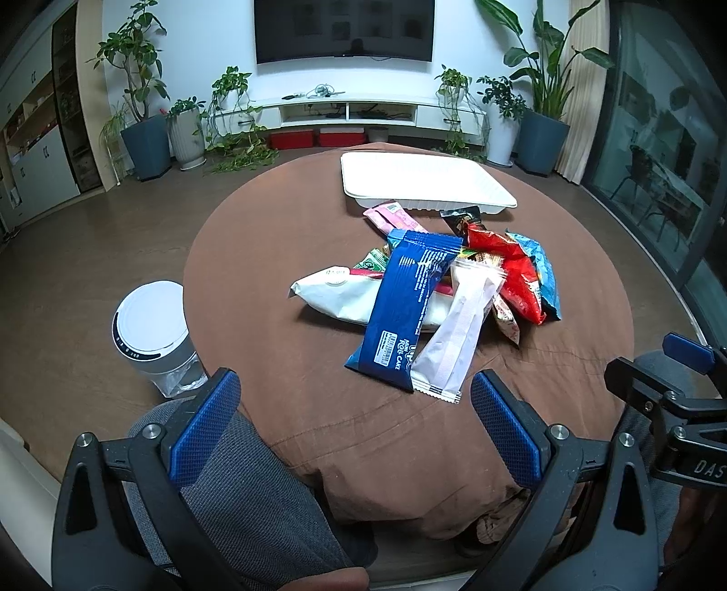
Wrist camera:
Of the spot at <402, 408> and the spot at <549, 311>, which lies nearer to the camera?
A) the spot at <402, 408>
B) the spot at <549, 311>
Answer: A) the spot at <402, 408>
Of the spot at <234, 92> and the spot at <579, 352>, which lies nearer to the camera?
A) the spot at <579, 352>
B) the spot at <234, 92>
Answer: A) the spot at <579, 352>
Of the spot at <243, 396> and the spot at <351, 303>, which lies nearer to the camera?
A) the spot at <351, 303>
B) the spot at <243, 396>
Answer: B) the spot at <243, 396>
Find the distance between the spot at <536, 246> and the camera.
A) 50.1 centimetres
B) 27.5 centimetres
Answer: B) 27.5 centimetres
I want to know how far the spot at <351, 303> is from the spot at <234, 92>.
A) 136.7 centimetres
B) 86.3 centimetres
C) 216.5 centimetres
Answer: C) 216.5 centimetres
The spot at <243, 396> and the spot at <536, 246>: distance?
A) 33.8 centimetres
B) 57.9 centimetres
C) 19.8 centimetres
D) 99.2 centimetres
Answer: A) 33.8 centimetres
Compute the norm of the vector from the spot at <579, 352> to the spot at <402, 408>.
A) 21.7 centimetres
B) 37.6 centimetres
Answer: A) 21.7 centimetres
